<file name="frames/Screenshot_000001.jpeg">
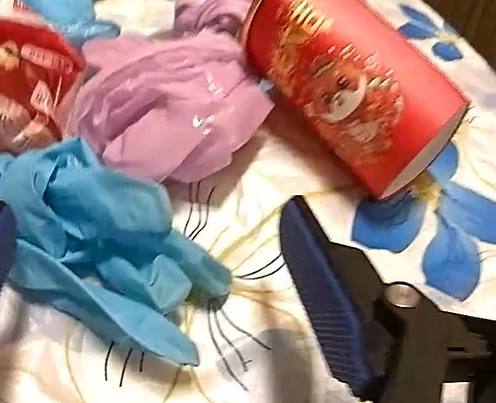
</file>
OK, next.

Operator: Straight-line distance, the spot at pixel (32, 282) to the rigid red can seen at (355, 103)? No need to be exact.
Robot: 12 cm
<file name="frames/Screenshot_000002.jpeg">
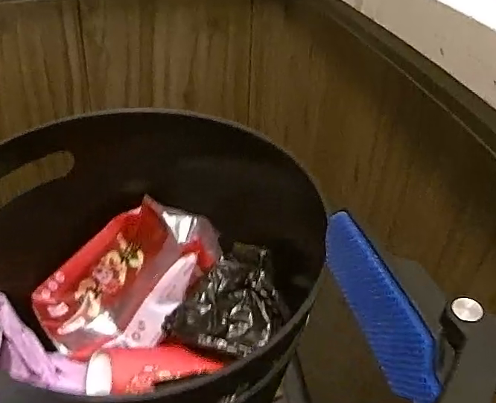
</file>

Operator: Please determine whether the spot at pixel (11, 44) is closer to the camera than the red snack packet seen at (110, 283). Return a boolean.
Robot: false
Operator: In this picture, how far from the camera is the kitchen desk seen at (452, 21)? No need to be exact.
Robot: 28 cm
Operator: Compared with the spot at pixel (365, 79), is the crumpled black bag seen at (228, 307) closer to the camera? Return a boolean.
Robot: true
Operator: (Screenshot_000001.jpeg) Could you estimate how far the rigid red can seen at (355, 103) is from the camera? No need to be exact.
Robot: 15 cm
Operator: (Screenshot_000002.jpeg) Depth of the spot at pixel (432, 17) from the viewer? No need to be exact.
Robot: 30 cm
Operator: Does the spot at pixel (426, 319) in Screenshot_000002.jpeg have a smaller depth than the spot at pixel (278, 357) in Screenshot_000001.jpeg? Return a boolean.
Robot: true
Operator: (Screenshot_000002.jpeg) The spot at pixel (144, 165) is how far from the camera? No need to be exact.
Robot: 34 cm
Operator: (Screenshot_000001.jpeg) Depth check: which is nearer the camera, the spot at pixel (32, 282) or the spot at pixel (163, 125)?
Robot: the spot at pixel (32, 282)
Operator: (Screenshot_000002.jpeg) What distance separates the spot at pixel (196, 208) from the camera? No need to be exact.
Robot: 36 cm
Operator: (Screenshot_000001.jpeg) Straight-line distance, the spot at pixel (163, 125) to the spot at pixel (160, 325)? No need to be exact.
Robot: 7 cm
